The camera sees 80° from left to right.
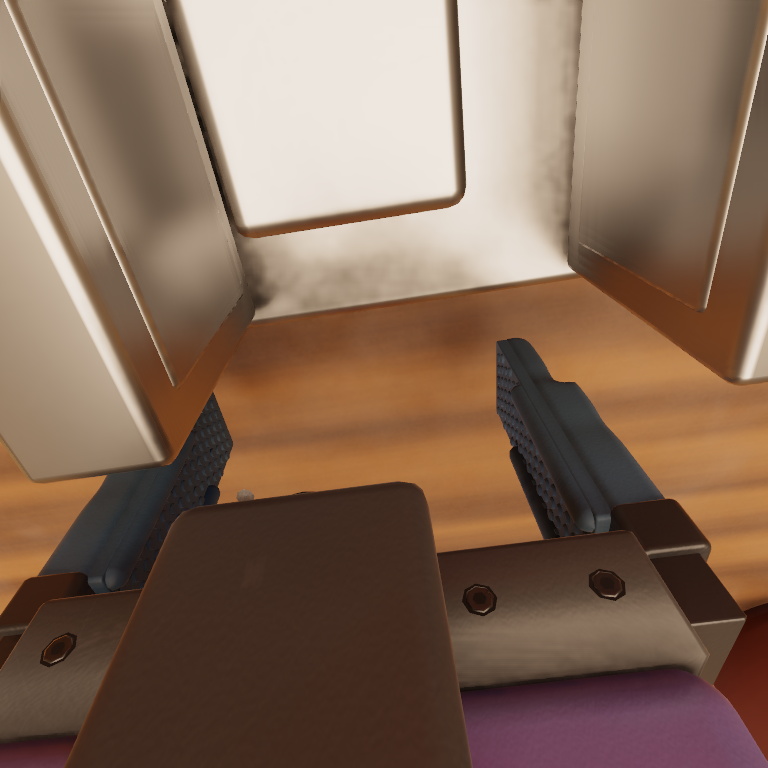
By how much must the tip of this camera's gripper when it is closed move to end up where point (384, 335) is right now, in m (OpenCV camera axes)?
(0.009, -0.022, 0.017)

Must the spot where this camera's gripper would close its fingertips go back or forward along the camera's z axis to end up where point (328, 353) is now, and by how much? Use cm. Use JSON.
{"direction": "forward", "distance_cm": 2.0}

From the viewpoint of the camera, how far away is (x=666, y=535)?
0.08 m

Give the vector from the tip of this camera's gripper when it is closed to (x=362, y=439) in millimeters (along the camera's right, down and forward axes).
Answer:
(0, 21, 42)

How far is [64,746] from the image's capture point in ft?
0.18

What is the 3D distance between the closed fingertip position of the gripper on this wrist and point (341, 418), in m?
0.04

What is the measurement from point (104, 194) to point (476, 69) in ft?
0.31

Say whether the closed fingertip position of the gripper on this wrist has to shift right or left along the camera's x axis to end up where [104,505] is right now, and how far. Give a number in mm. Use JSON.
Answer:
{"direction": "left", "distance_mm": 55}

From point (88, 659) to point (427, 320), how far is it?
0.453 feet

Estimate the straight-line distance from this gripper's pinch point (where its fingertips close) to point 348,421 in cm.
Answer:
3.9

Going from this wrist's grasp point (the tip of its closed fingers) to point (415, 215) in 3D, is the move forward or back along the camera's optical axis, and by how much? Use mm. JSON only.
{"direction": "back", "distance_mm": 25}

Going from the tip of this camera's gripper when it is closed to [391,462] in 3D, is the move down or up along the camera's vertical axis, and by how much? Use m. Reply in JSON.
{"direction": "down", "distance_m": 0.032}

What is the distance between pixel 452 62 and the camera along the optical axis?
8.2cm

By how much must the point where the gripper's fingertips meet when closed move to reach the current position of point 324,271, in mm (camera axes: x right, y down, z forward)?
(-9, -38, -18)

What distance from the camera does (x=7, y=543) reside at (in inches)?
8.77

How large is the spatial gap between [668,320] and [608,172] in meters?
0.04

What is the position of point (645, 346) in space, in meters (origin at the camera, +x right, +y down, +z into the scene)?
(0.104, -0.015, 0.182)

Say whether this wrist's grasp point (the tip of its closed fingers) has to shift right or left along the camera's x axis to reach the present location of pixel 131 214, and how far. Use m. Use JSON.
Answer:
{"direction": "left", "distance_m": 0.033}

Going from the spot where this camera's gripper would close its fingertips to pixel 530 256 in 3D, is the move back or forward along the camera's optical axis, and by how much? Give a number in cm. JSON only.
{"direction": "back", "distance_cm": 1.8}

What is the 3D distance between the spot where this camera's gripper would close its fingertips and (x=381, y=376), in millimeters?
28
